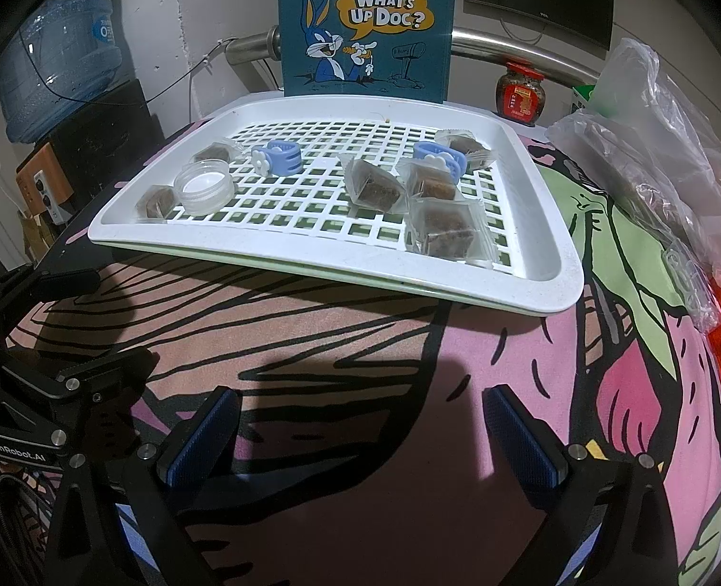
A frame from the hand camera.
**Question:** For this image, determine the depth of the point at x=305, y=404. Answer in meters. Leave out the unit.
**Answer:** 0.111

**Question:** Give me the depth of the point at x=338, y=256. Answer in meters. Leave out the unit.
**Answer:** 0.109

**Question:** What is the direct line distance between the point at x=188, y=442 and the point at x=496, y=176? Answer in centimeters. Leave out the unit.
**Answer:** 25.2

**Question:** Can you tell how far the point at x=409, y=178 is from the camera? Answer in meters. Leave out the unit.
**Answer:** 0.154

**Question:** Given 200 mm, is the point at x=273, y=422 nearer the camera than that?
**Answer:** yep

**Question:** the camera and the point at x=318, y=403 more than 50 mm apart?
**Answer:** yep

